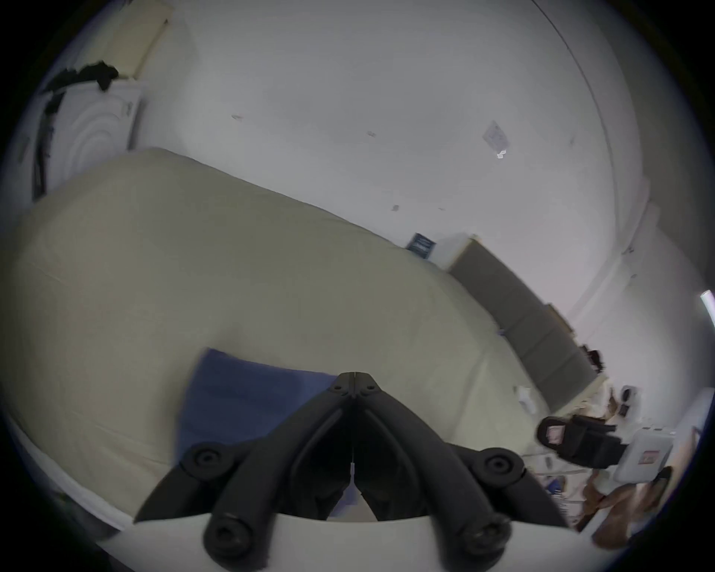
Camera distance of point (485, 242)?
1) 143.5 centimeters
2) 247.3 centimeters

1

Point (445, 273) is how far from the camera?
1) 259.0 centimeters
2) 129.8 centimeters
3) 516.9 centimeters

2

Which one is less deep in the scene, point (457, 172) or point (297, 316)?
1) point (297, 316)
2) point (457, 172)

1

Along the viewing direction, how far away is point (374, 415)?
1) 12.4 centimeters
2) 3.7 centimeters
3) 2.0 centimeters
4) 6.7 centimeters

4

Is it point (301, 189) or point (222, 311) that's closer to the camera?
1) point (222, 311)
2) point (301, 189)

1

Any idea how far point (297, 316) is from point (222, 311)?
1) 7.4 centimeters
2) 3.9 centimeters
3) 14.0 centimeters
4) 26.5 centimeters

3

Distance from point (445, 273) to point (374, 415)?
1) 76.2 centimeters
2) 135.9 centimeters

2

